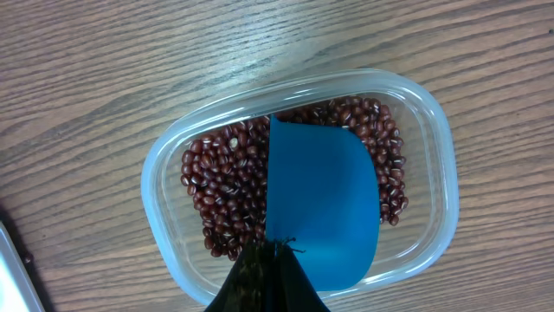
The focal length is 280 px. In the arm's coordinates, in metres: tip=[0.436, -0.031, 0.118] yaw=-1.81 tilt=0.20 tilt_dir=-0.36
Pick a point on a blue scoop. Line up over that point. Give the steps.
Blue scoop: at (324, 212)
Where the gripper would land: (273, 240)
Offset right in the picture ≈ 0.019 m
Offset up in the picture ≈ 0.010 m
Picture right, in the arm's axes = (cos(yaw), sin(yaw)) = (cos(-1.81), sin(-1.81)) = (-0.237, -0.972)
Picture up, in the arm's axes = (-sin(yaw), cos(yaw)) = (0.972, -0.237)
Move = offset right × picture right + offset up × picture up = 0.019 × (-0.237, -0.972) + 0.010 × (0.972, -0.237) = (0.005, -0.021) m
Goal = tip + move = (0.436, -0.031) + (0.005, -0.021) = (0.441, -0.052) m
Distance to move = √(0.005² + (-0.021)²) = 0.022 m
Lined up already (within 0.02 m)? 0.022 ≥ 0.02, so no
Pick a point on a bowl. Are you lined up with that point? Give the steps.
Bowl: at (187, 260)
Where the gripper would land: (273, 240)
Offset right in the picture ≈ -0.048 m
Offset up in the picture ≈ -0.039 m
Picture right, in the arm's axes = (cos(yaw), sin(yaw)) = (cos(-1.81), sin(-1.81)) = (-0.237, -0.972)
Picture up, in the arm's axes = (-sin(yaw), cos(yaw)) = (0.972, -0.237)
Move = offset right × picture right + offset up × picture up = -0.048 × (-0.237, -0.972) + (-0.039) × (0.972, -0.237) = (-0.027, 0.056) m
Goal = tip + move = (0.436, -0.031) + (-0.027, 0.056) = (0.409, 0.025) m
Distance to move = √((-0.027)² + 0.056²) = 0.062 m
Lined up (within 0.02 m)? 0.062 ≥ 0.02, so no
